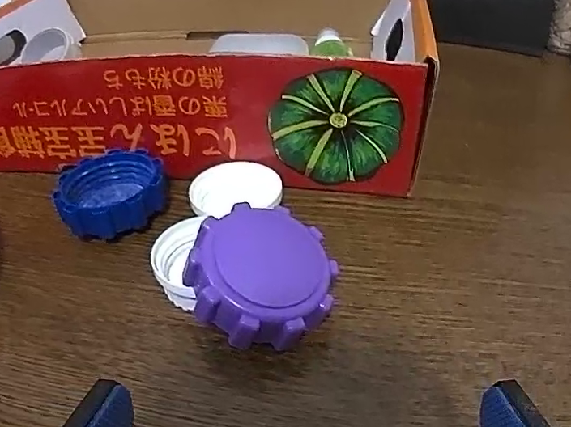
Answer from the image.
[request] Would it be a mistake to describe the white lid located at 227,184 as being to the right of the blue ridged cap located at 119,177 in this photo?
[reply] no
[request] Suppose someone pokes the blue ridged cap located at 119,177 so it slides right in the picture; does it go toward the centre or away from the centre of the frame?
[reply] toward the centre
